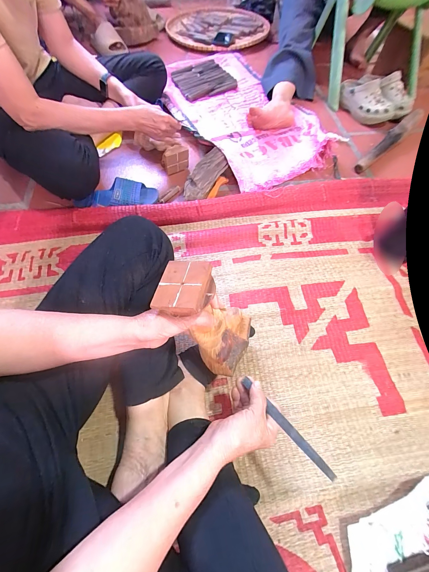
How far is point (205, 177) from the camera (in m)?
0.66
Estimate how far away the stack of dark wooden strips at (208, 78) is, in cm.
98.6
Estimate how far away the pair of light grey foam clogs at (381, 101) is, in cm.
85.7
